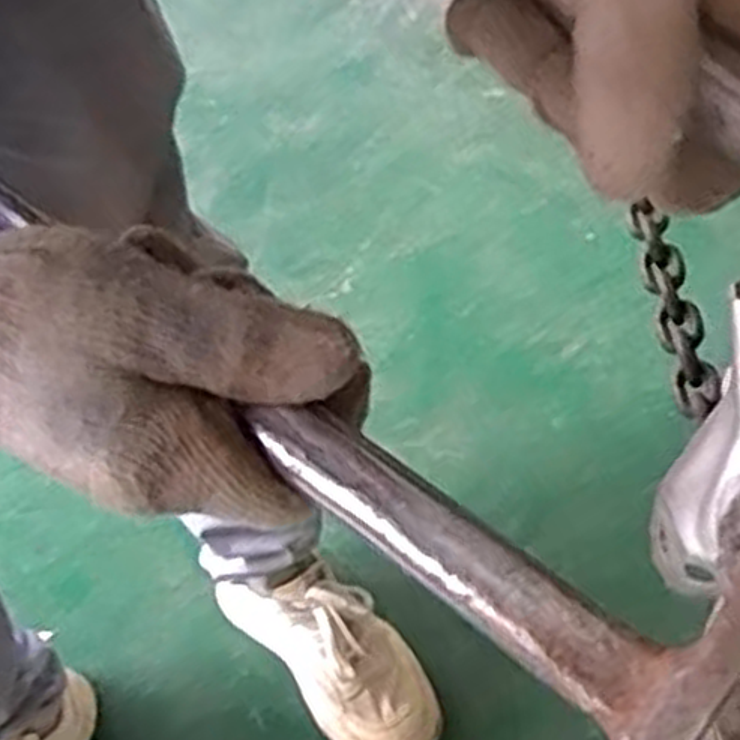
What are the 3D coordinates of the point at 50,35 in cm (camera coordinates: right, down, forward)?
(-16.4, -17.1, 57.2)

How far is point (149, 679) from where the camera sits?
101.4 centimetres

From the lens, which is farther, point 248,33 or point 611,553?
point 248,33

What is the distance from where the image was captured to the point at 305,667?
0.975 m

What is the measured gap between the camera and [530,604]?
0.271 meters

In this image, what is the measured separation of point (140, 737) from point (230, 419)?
0.771 m

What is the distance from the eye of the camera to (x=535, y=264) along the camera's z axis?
1.483 meters

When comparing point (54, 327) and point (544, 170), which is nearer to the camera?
point (54, 327)

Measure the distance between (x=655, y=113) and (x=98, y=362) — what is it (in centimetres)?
15.4

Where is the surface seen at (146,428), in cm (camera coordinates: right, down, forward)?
(-6.0, 1.6, 29.1)

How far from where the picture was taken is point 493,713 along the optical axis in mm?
970

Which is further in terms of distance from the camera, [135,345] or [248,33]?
[248,33]

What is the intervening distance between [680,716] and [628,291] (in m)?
1.183

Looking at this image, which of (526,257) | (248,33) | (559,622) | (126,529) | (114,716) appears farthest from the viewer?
(248,33)

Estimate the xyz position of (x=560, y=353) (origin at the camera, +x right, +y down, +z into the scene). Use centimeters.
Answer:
(23.3, -1.9, 135.7)

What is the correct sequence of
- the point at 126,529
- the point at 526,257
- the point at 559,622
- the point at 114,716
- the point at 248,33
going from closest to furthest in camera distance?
the point at 559,622 → the point at 114,716 → the point at 126,529 → the point at 526,257 → the point at 248,33

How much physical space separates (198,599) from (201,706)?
10.5cm

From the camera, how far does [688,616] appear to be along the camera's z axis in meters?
1.077

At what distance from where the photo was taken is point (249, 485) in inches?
11.86

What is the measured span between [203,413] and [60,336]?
43 millimetres

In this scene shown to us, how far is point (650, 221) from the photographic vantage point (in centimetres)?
70.2

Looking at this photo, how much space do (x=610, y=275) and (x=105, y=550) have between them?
2.394 feet

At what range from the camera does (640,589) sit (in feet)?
3.672
